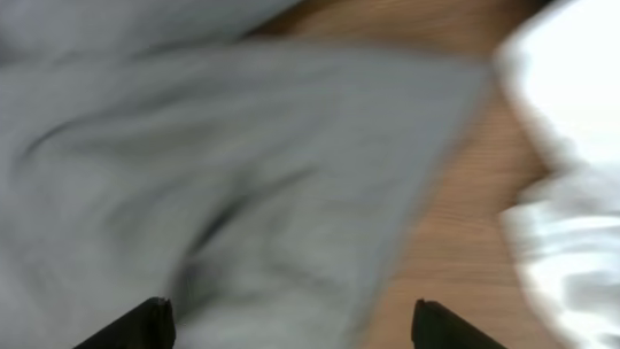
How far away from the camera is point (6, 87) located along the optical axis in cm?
26.0

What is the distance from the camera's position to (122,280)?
264 millimetres

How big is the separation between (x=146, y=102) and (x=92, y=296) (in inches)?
6.31

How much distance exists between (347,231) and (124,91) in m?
0.164

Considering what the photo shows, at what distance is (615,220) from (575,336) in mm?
72

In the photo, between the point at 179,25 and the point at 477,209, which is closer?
the point at 477,209

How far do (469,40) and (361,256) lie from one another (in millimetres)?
122

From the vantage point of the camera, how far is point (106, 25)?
227 millimetres

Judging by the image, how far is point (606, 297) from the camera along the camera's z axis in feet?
0.535

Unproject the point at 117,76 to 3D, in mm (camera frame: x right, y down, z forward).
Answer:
(-122, -62, 231)

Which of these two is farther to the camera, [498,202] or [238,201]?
[238,201]

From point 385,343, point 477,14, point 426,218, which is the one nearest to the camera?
point 477,14

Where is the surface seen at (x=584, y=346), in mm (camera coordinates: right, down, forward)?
(132, 82, 182)

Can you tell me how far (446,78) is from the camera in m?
0.181

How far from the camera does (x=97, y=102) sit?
0.787ft

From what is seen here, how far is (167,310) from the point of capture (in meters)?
0.093

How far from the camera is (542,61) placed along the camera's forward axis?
0.490 ft

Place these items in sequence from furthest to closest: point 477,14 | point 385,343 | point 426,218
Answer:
point 385,343 → point 426,218 → point 477,14

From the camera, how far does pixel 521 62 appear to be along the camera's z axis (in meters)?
0.161

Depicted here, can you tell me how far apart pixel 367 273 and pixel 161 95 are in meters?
0.163

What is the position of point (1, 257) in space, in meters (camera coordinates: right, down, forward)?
(-0.259, 0.070, 0.298)

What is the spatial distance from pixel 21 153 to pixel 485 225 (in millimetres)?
317
